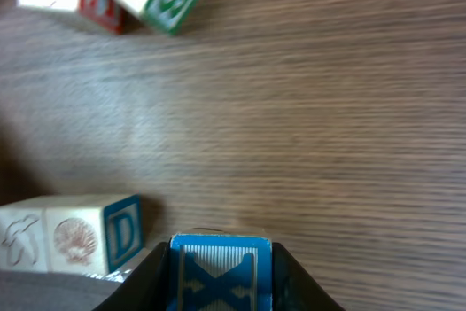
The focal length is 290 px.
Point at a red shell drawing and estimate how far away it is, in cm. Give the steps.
Location: (75, 236)
Opposite edges: (75, 218), (75, 263)
Apparent span = 263 - 218 = 45 px
Physical span: about 2.0 cm
Distance from the camera = focal length * physical span / apparent span = 290 * 2.0 / 45 = 12.9 cm
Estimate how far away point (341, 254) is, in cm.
12.5
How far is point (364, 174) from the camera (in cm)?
12.0
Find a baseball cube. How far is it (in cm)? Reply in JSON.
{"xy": [87, 10], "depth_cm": 11.8}
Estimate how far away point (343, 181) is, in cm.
12.3
